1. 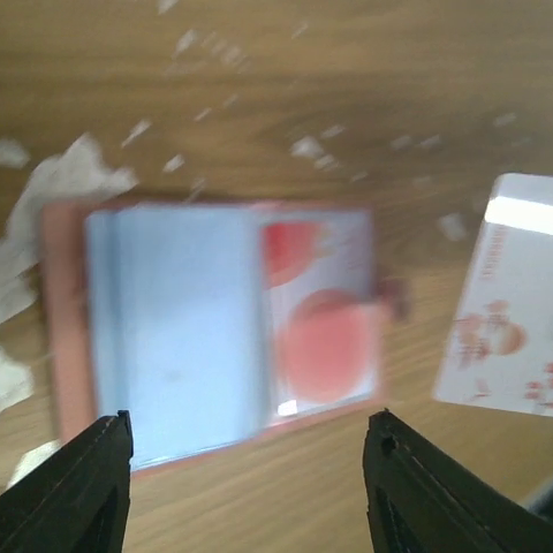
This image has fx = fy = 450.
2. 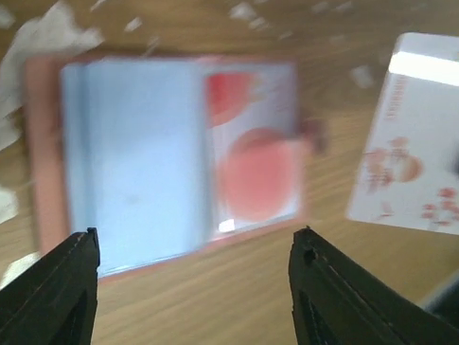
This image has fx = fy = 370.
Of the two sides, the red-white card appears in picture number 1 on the right.
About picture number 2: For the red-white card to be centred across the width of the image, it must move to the left.
